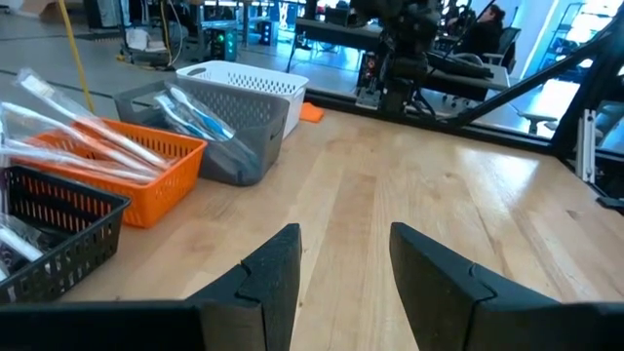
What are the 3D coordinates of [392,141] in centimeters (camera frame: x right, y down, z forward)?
(15.0, -7.1, 60.9)

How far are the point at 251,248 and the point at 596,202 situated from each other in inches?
21.88

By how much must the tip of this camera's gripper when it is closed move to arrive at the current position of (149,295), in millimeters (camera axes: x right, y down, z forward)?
(-138, 72, 134)

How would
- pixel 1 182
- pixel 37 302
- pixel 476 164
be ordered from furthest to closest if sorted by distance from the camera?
pixel 476 164 → pixel 1 182 → pixel 37 302

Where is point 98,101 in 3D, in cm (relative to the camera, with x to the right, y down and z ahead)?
(-193.4, -69.1, 280.6)

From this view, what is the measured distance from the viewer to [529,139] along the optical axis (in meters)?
0.690

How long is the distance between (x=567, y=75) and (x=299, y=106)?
57.5cm

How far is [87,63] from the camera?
3.750 m

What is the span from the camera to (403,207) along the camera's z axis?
40.8 cm

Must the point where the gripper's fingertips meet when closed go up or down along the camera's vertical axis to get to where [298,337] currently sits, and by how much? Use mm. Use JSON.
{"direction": "down", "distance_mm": 98}

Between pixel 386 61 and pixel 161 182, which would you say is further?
pixel 386 61

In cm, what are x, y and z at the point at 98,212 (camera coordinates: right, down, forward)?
(-18.2, 2.8, 26.4)

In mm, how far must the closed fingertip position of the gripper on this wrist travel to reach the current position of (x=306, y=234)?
231

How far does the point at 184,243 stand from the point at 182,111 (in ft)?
0.727

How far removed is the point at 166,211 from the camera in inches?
12.85

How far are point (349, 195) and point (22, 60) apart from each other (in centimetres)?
461.8

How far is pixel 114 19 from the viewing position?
5.274 m

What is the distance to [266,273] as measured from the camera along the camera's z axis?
7.0 centimetres

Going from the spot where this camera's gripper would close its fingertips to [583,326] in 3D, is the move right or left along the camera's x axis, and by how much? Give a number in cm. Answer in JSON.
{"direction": "right", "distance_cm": 2.2}

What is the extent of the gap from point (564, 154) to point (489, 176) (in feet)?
0.877

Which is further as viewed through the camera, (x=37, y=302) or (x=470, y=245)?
(x=470, y=245)

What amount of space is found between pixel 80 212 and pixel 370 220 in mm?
287

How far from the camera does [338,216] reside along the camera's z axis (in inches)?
14.60

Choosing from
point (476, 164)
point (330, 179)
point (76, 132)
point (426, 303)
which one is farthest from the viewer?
point (476, 164)

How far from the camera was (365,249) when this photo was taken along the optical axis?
32.9cm

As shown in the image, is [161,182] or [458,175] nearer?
[161,182]

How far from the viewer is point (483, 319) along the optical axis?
0.185ft
